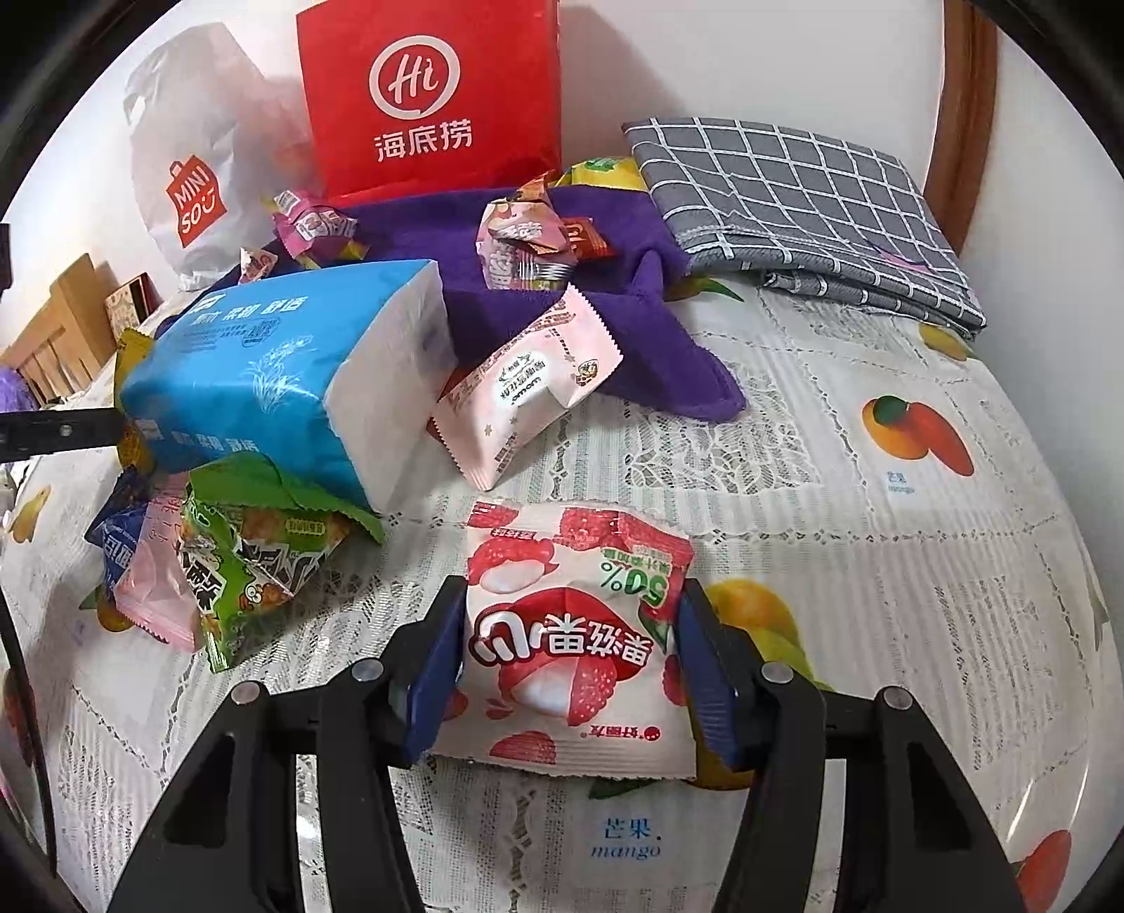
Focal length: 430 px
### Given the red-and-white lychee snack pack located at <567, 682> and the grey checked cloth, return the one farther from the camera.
The grey checked cloth

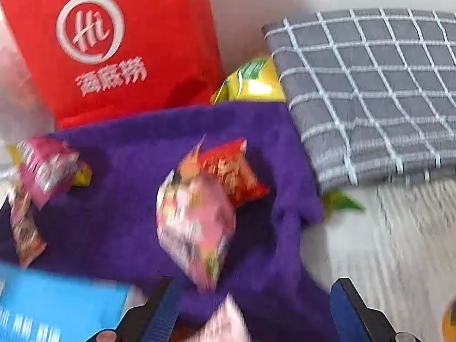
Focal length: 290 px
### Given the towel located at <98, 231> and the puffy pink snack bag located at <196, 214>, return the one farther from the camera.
The towel

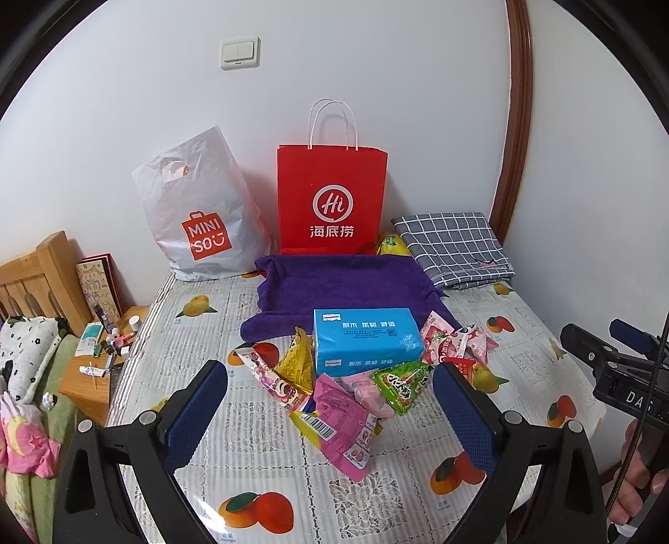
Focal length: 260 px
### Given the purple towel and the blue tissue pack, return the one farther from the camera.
The purple towel

